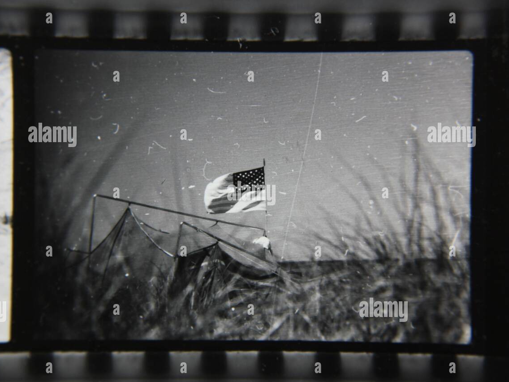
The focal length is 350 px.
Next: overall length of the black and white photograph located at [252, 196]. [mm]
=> 36 millimetres
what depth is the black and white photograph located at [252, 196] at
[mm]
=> 29 millimetres
